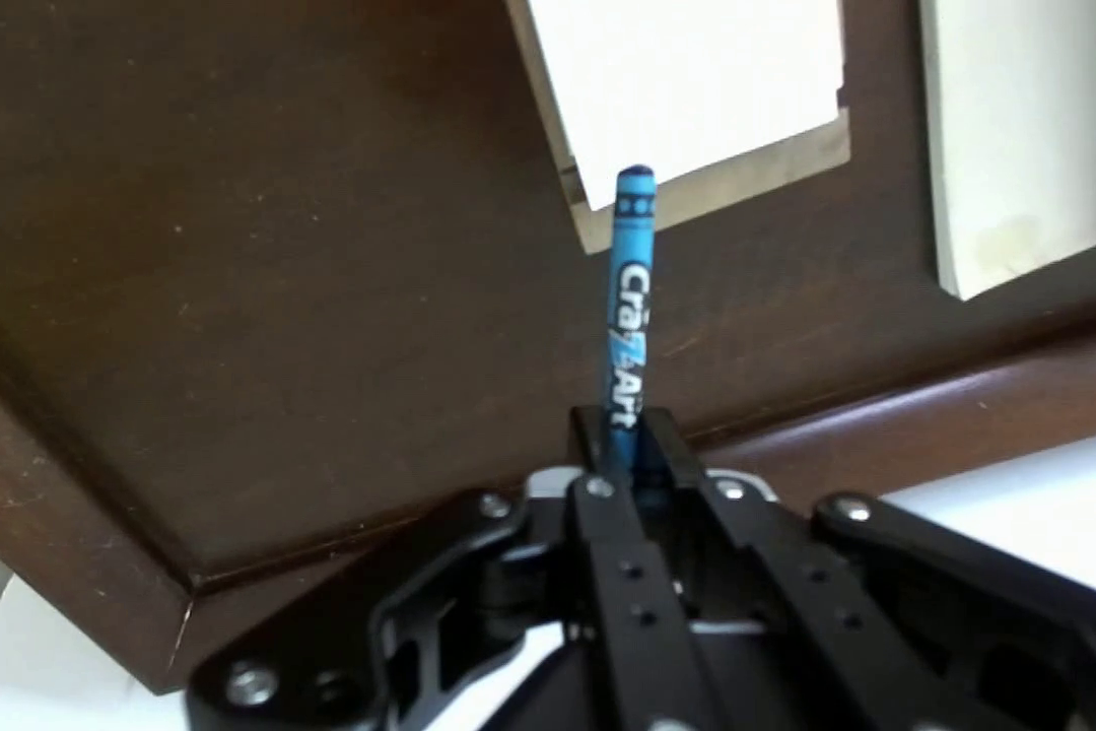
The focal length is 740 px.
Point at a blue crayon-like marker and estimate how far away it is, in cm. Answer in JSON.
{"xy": [636, 186], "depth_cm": 14.6}
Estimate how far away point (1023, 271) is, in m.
0.259
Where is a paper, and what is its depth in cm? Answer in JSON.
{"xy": [691, 79], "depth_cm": 19.6}
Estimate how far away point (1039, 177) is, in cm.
23.9
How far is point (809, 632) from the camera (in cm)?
8.6
